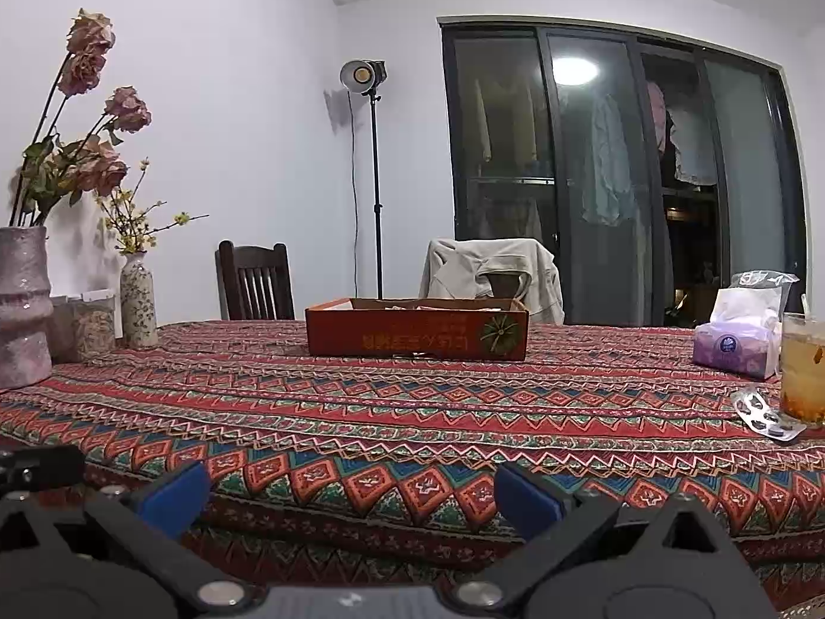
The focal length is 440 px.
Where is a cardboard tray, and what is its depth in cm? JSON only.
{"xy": [455, 330], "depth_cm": 59.8}
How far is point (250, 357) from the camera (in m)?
0.66
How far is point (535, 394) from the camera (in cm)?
43.2
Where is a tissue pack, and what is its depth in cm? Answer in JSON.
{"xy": [731, 346], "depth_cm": 44.5}
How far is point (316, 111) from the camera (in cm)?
180.6
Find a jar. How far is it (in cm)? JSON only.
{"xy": [93, 314], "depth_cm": 69.1}
